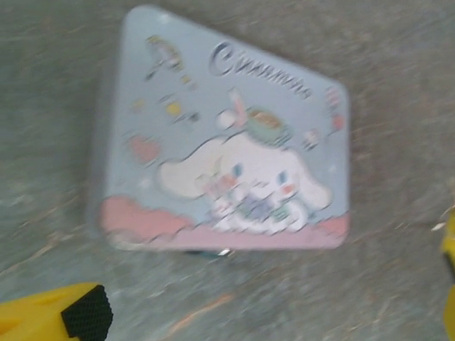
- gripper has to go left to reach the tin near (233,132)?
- yes
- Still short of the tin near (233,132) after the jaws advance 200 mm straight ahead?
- no
